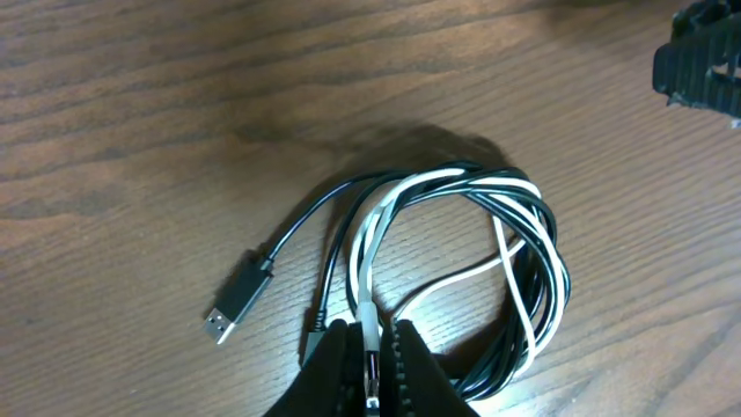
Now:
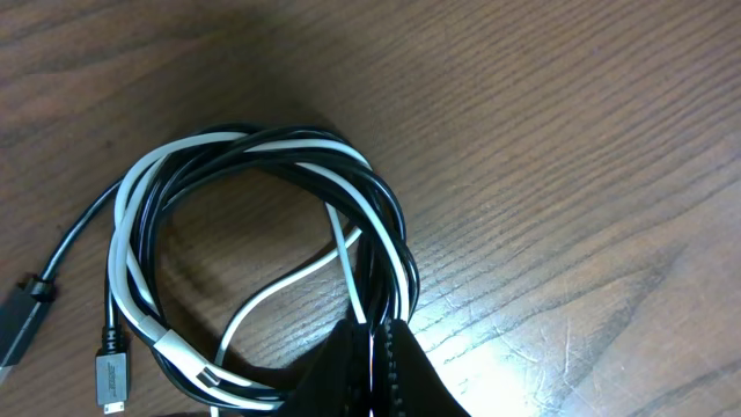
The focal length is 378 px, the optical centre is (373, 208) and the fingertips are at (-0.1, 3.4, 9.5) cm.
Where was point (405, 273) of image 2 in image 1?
[561, 272]
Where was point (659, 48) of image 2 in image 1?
out of view
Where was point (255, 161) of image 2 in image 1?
[468, 189]
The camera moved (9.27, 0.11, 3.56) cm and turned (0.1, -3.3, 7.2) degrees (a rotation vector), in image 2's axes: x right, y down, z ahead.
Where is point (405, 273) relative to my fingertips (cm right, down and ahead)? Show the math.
Same point in image 1: (561, 272)
Lens distortion: small
With the camera's turn undone = (561, 272) rotated by (-0.1, 3.3, -7.2) degrees = (596, 248)
Disparity in x = 596 - 405 = 191 px
Pixels from centre = 596 - 373 = 223 px
Depth = (focal length * move right - pixels from centre * move ahead) / disparity = (378 * 9.27 - 223 * 3.56) / 191 = (3504.06 - 793.88) / 191 = 2710.18 / 191 = 14.2 cm
Right of the camera = (x - centre x) * depth / focal length = (405 - 373) * 14.2 / 378 = 1.2 cm
Down from the camera = (y - centre y) * depth / focal length = (273 - 208) * 14.2 / 378 = 2.4 cm
From the fingertips = (right, down, depth) - fingertips = (1.2, 2.4, 14.2) - (-0.1, 3.4, 9.5) = (1.3, -1.0, 4.7) cm
Between the fingers? no
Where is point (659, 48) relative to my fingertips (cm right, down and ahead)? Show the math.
Same point in image 1: out of view, so can't triangulate
Depth ≈ 16.7 cm
Right of the camera ≈ 12.9 cm
Down from the camera ≈ -7.2 cm
From the fingertips = (right, down, depth) - fingertips = (12.9, -7.2, 16.7) - (-0.1, 3.4, 9.5) = (13.0, -10.6, 7.2) cm
Between the fingers? no
